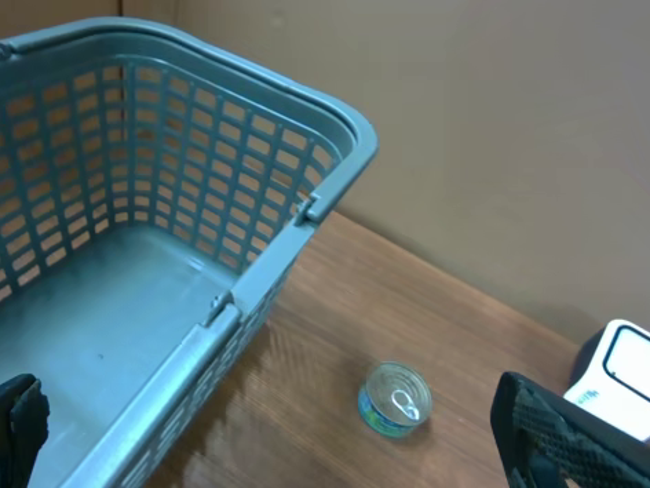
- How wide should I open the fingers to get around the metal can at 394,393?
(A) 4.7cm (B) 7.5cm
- (B)
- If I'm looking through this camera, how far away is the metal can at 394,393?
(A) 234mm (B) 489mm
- (B)
